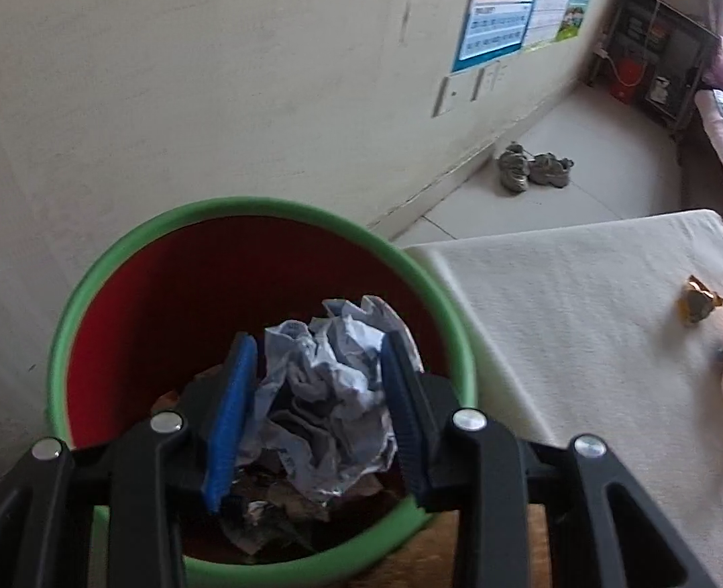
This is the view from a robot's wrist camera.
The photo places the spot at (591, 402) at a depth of 26.2cm.
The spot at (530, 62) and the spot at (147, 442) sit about 131.2cm from each other.
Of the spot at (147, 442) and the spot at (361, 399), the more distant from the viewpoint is the spot at (361, 399).
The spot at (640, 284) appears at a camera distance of 34.5cm.
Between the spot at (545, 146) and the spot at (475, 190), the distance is 51.7cm.
